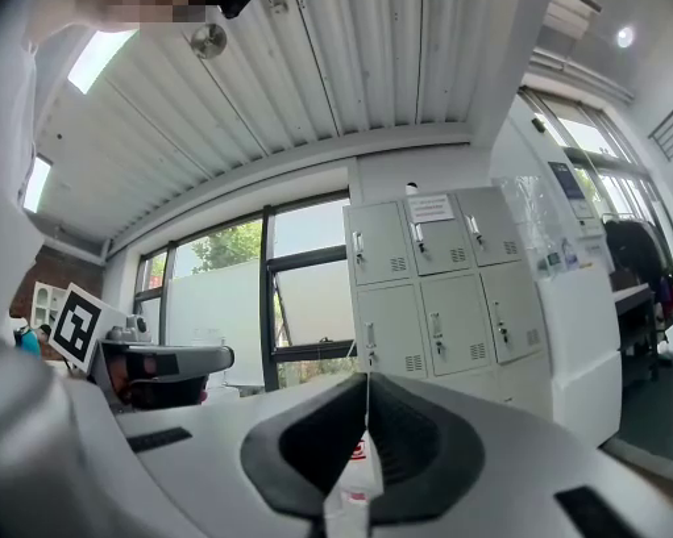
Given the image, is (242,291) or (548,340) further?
(242,291)

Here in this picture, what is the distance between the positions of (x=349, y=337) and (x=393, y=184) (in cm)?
135.1

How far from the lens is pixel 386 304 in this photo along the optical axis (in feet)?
2.810

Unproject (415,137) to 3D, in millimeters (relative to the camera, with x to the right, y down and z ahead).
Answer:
(674, -1199, 1516)

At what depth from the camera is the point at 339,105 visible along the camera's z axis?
1.424 metres

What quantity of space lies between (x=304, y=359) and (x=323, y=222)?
4.273ft

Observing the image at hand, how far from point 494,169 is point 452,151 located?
1.389ft

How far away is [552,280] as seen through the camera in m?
0.611

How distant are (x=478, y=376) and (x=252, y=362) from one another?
1828 mm

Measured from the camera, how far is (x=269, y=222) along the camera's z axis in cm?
208.4

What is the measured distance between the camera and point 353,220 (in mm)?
1023

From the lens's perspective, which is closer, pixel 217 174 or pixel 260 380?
pixel 260 380

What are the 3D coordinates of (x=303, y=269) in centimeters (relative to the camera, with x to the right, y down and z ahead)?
(-31.5, 0.0, 191.0)

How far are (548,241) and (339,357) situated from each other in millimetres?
1634

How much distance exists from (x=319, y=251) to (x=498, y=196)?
4.737 feet

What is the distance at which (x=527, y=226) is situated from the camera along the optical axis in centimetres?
78.5

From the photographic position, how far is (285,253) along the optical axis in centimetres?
202.5

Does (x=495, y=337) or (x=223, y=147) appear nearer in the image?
(x=495, y=337)

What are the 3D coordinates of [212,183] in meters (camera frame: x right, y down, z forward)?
(-1.387, -0.940, 1.991)

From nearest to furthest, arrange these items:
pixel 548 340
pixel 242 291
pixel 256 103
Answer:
1. pixel 548 340
2. pixel 256 103
3. pixel 242 291

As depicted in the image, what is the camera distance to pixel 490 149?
1.421m

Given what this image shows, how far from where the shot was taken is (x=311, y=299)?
1822 millimetres

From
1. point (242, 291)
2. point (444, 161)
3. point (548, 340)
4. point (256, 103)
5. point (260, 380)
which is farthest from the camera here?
point (242, 291)
